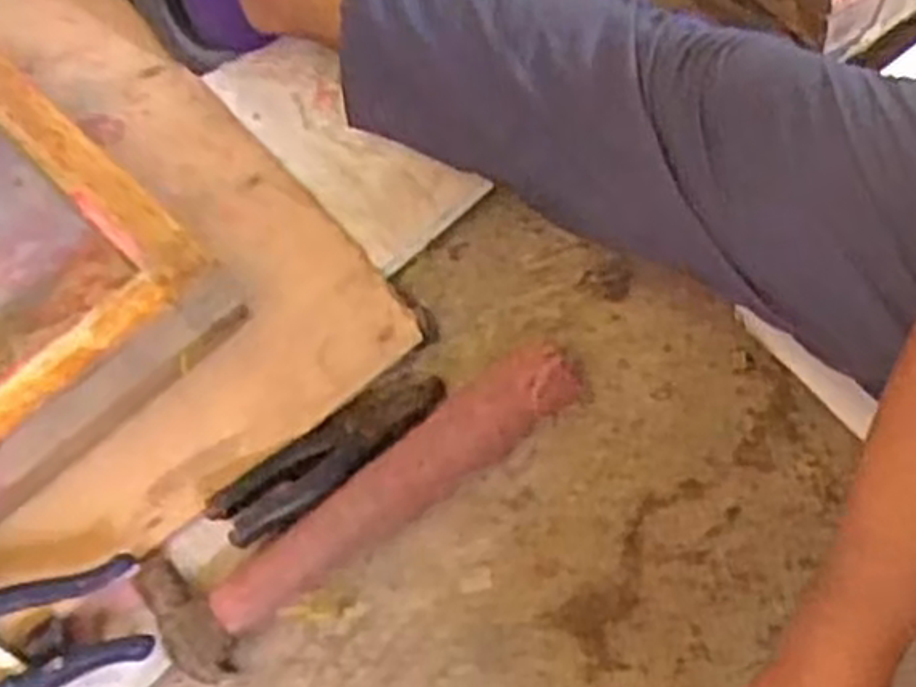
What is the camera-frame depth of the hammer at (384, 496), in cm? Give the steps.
Edge pixels: (154, 631), (580, 391)
Physical span parallel to the image plane ≈ 28.2 cm
Span in pixels = √((580 - 154)² + (631 - 391)²) = 489 px
Focal length ≈ 1150 px
Distance from the camera = focal length · physical span / span in pixels = 1150 · 28.2 / 489 = 66.3 cm
